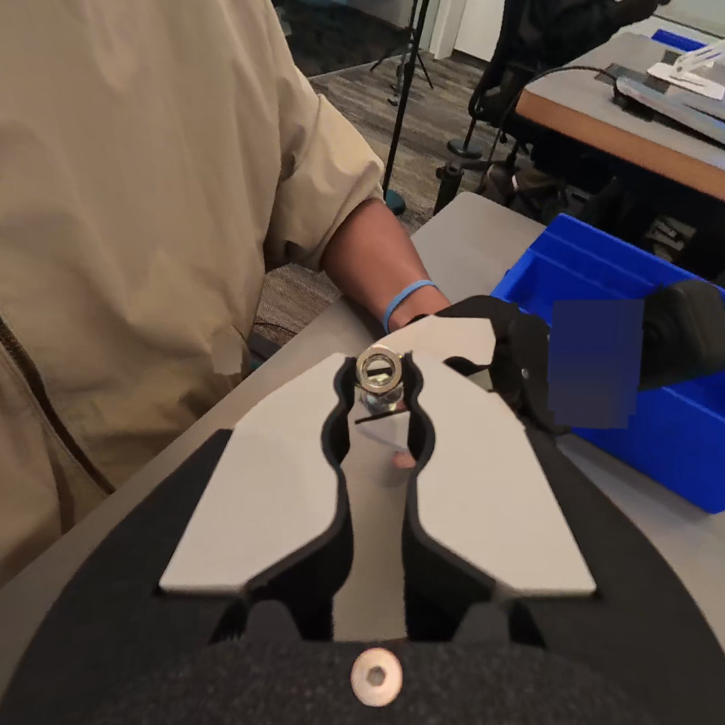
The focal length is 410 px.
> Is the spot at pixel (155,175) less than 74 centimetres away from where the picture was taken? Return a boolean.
true
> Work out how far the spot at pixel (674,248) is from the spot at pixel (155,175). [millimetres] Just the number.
2417
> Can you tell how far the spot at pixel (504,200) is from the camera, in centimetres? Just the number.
207.0
